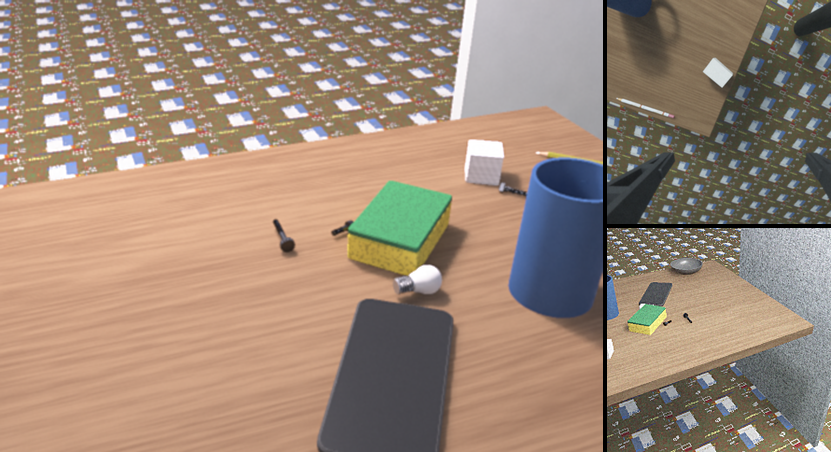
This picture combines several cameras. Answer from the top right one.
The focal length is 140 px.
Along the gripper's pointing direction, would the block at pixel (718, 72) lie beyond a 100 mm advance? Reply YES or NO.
YES
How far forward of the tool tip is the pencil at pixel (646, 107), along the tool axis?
The approach-axis offset between the TCP and the pencil at pixel (646, 107) is 9.7 in.
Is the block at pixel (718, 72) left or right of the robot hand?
Relative to the gripper, the block at pixel (718, 72) is on the left.
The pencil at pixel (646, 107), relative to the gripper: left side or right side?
The side of the gripper that the pencil at pixel (646, 107) is on is the left.
